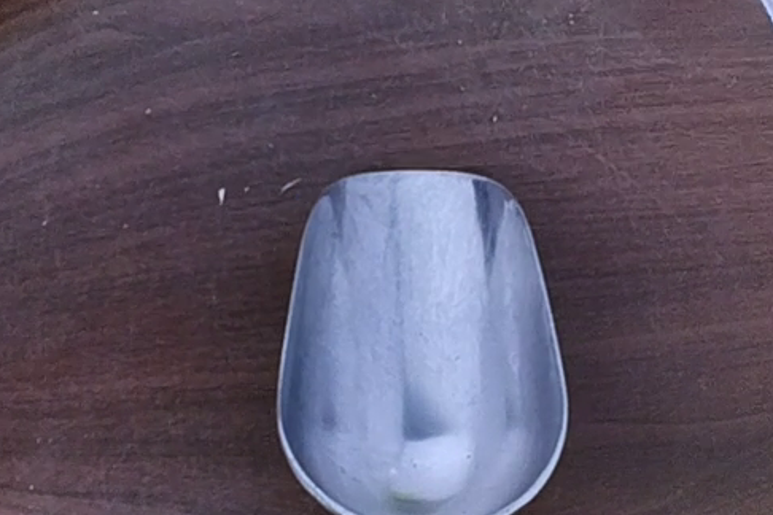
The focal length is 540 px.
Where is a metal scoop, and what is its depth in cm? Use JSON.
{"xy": [422, 382], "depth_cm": 13.1}
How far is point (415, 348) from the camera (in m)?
0.13
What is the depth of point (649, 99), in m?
0.19
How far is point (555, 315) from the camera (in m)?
0.16
